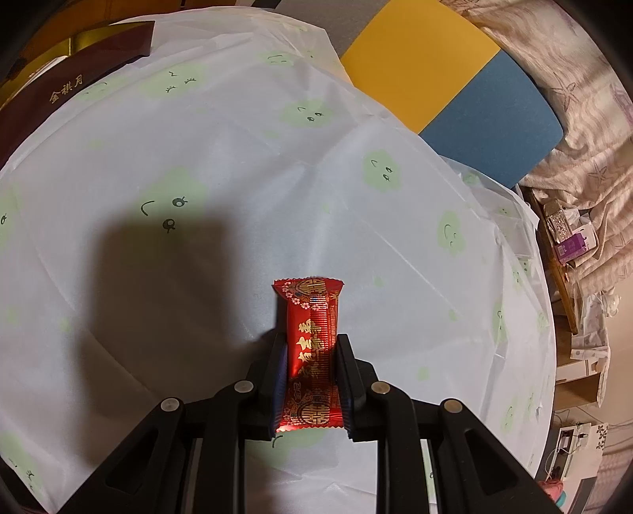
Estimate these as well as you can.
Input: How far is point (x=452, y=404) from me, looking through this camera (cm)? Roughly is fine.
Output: 6
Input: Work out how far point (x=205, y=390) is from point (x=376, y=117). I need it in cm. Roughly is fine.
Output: 34
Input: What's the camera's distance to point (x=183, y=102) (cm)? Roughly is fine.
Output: 15
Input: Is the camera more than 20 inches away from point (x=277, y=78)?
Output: no
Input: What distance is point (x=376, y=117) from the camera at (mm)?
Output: 264
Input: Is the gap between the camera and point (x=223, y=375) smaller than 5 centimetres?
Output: no
